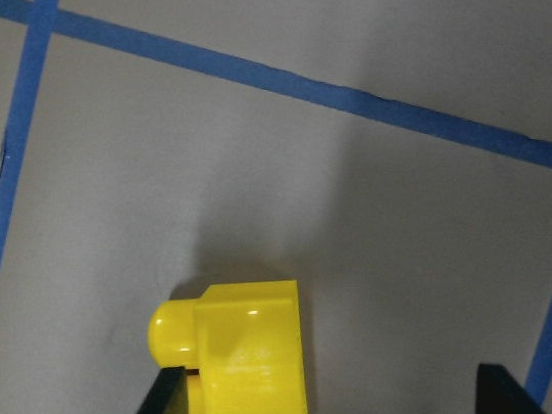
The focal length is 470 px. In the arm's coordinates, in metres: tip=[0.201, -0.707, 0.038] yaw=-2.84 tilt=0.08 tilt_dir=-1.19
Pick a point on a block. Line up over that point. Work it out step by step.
Block: pixel (240, 358)
Spot straight below the gripper: (328, 335)
Gap right in the picture: about -0.033 m
Gap up in the picture: about 0.003 m
Picture right, in the arm's axes = (cos(yaw), sin(yaw)) = (cos(-2.84), sin(-2.84)) = (-0.955, -0.297)
Picture up, in the arm's axes = (-sin(yaw), cos(yaw)) = (0.297, -0.955)
Move = gap right * picture right + gap up * picture up = -0.033 * (-0.955, -0.297) + 0.003 * (0.297, -0.955) = (0.032, 0.007) m
Goal = tip + move = (0.201, -0.707) + (0.032, 0.007) = (0.233, -0.700) m
Length of the move = sqrt(0.032^2 + 0.007^2) = 0.033 m
Already lined up (within 0.02 m)? 0.033 >= 0.02, so no
